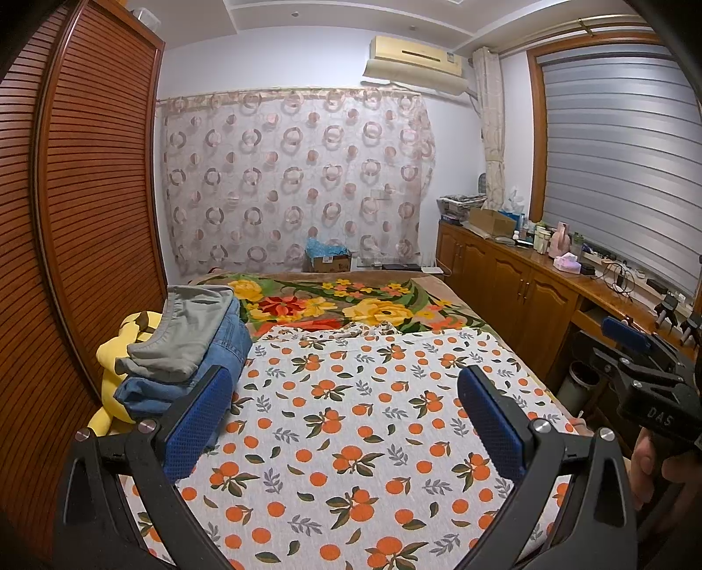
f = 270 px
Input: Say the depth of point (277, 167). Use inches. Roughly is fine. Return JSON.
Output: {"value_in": 74}
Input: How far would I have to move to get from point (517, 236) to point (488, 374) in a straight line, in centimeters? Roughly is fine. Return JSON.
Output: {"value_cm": 165}
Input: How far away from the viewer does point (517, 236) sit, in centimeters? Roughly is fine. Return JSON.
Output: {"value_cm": 164}
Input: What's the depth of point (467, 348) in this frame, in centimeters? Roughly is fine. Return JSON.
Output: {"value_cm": 52}
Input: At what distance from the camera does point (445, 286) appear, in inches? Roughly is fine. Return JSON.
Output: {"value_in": 61}
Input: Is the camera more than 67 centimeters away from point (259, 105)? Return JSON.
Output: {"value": true}
